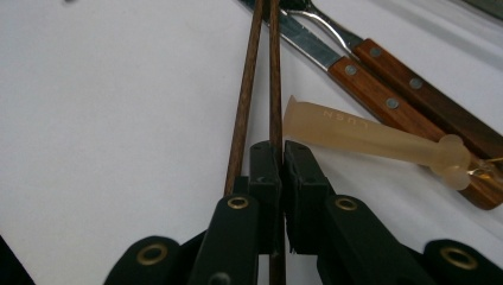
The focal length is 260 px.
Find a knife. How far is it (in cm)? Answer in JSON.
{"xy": [454, 120], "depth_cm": 12.3}
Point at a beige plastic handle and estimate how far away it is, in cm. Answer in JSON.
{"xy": [317, 125], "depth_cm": 9.7}
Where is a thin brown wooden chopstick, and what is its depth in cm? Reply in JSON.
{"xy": [235, 166], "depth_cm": 12.4}
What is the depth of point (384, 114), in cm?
12.9
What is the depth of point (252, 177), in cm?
7.6
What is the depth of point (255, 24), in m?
0.157
